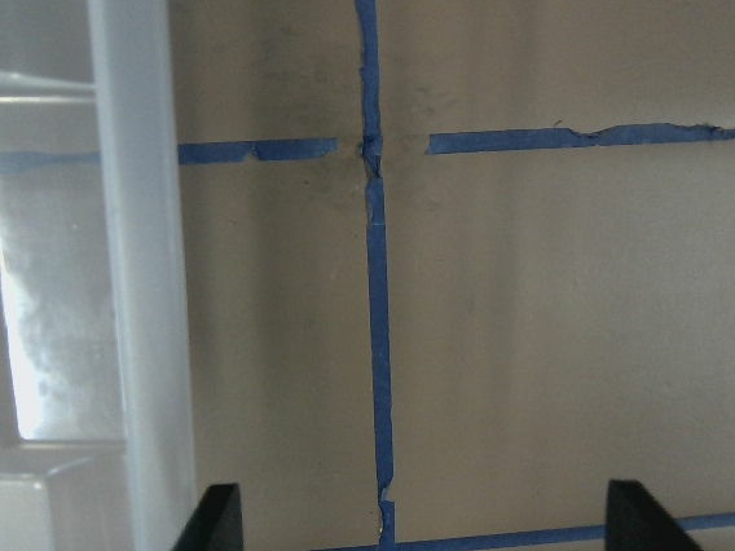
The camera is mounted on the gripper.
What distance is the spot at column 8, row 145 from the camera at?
295 mm, roughly.
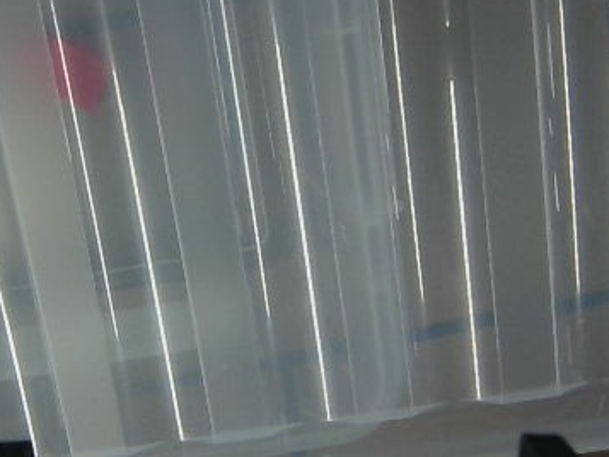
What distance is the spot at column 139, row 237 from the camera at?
331 mm, roughly.
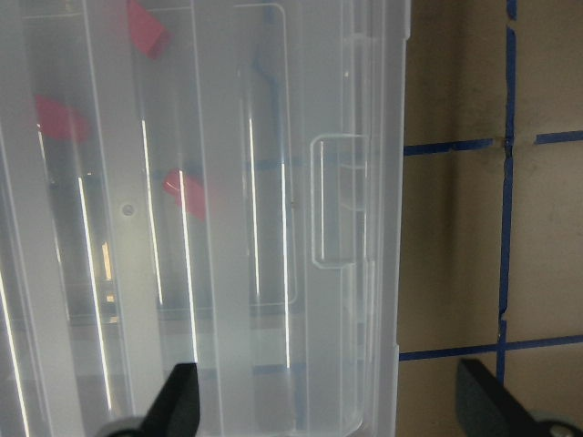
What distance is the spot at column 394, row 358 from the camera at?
304 mm, roughly.
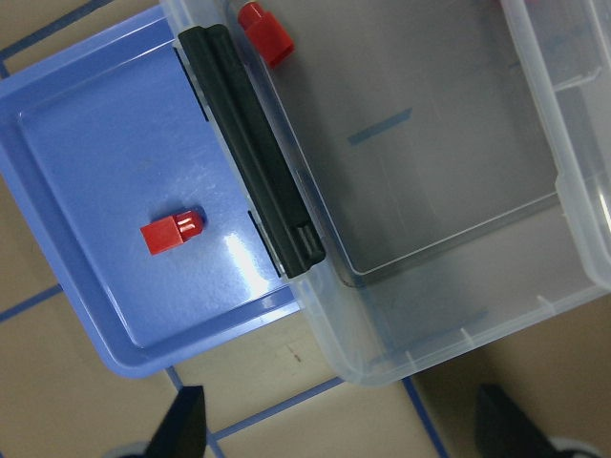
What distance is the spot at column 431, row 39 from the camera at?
450 mm, roughly.
